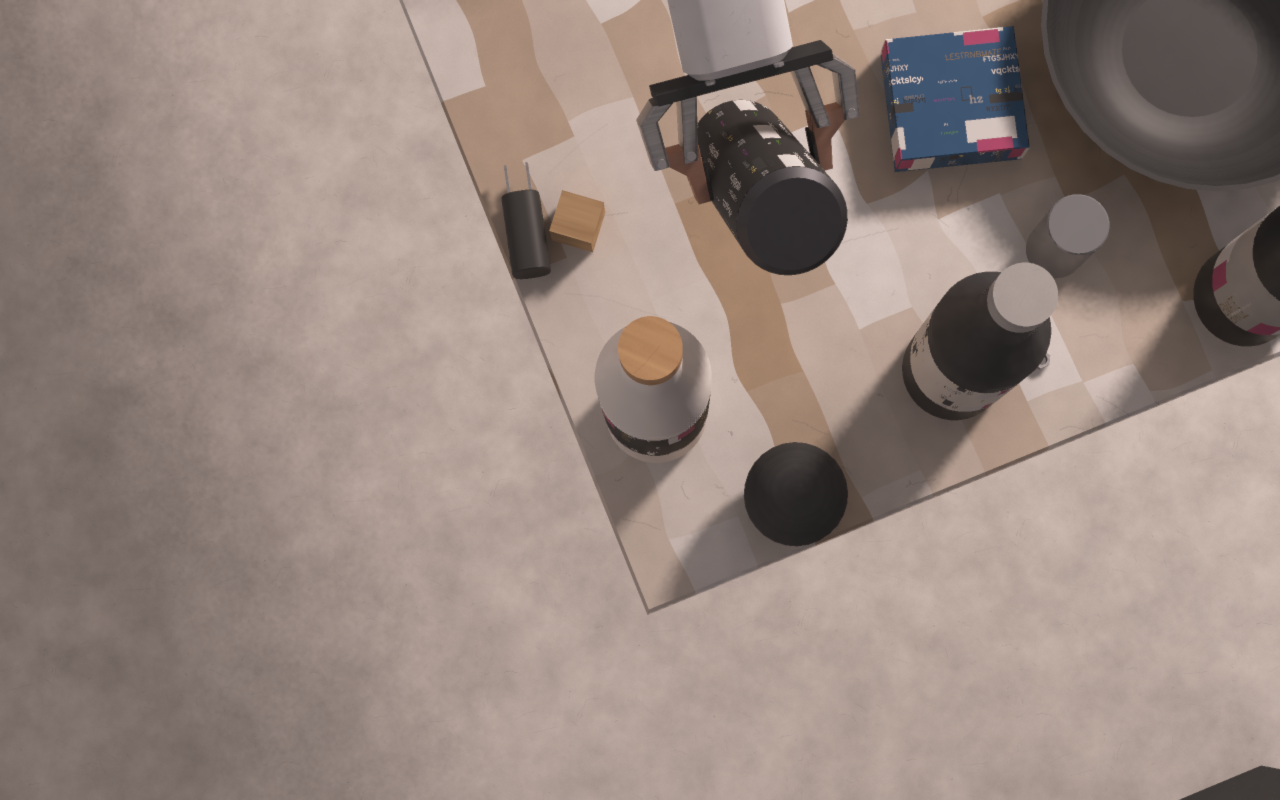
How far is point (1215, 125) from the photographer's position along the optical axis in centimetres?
110.7

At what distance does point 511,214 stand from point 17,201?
1.093 metres

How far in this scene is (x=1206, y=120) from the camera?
3.637 feet

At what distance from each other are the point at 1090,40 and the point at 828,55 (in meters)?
0.277

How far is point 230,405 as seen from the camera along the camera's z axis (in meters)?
1.969

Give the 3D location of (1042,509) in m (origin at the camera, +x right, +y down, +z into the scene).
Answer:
(0.415, 0.113, 1.936)

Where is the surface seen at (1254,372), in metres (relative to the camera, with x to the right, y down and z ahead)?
(0.638, -0.029, 1.951)

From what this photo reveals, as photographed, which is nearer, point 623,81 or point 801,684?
point 623,81

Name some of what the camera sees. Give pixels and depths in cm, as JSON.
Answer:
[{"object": "ball", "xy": [795, 494], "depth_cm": 103.0}, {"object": "can", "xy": [770, 189], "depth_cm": 86.3}]

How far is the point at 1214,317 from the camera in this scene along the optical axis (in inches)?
42.27

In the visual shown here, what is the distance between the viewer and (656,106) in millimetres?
901

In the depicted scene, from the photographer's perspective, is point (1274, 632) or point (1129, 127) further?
point (1274, 632)

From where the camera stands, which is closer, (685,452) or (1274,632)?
(685,452)

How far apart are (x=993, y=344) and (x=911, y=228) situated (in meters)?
0.204

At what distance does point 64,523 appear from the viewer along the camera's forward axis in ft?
6.417

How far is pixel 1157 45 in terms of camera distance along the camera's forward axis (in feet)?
3.660

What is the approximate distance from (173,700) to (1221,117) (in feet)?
4.117

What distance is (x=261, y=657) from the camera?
1933mm
